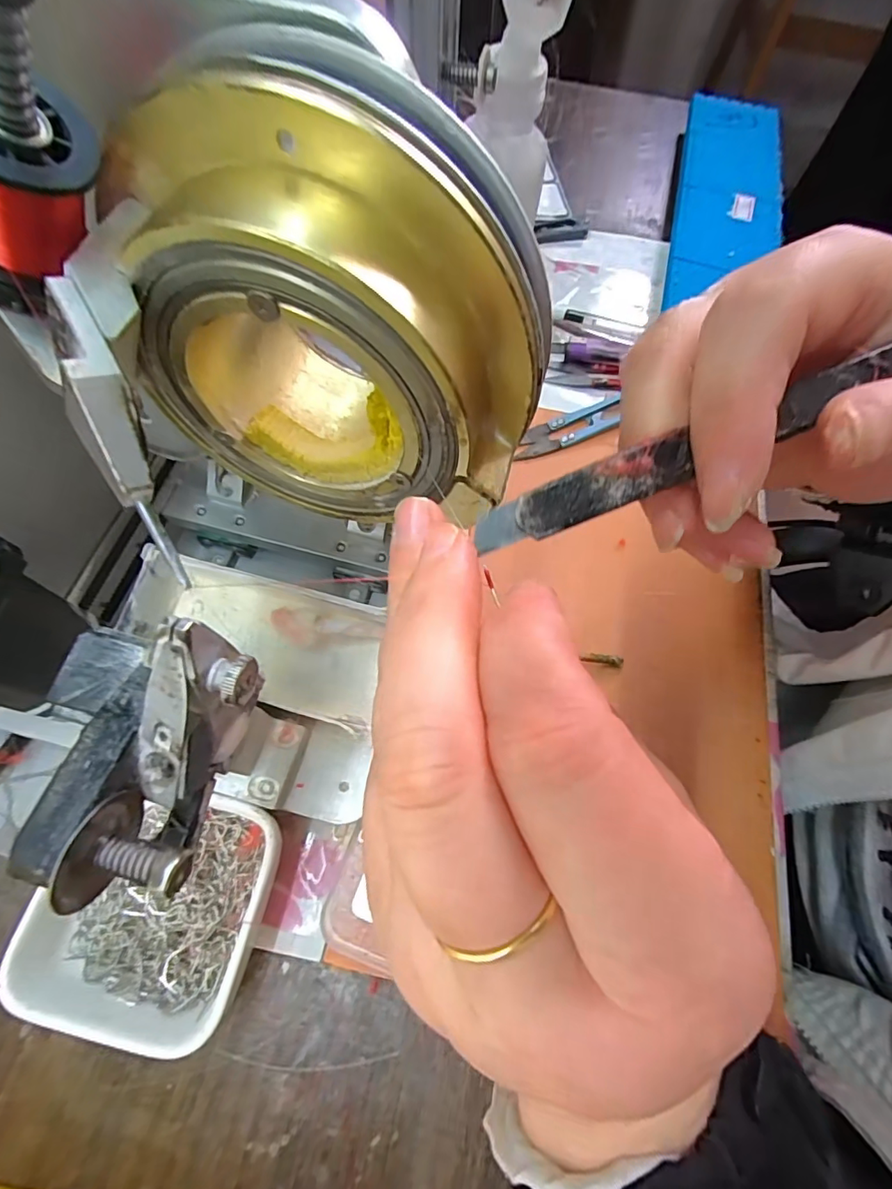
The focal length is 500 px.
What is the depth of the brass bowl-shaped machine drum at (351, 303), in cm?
13.1
